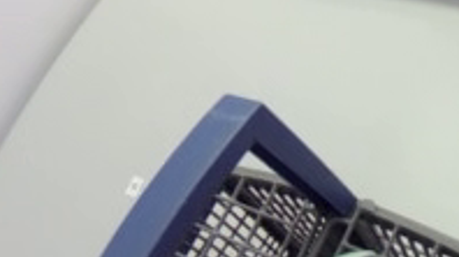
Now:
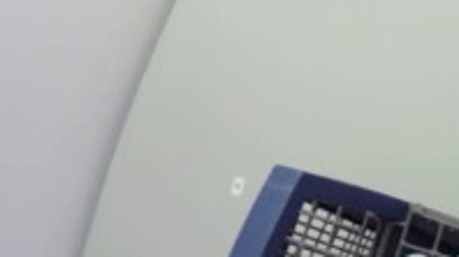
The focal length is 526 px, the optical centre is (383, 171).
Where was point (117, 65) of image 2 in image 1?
[32, 42]
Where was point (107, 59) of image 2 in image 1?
[24, 32]
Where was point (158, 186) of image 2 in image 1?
[48, 176]
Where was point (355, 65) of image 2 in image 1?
[288, 77]
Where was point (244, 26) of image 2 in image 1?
[174, 23]
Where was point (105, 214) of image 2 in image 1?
out of view
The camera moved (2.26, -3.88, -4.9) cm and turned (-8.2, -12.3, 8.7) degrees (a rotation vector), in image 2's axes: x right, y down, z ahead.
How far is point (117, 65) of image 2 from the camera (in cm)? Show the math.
Match in image 1: (32, 42)
Lens distortion: too large to triangulate
Depth by eye ≈ 65.1 cm
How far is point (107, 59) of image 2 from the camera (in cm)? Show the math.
Match in image 1: (24, 32)
Lens distortion: too large to triangulate
Depth by eye ≈ 63.8 cm
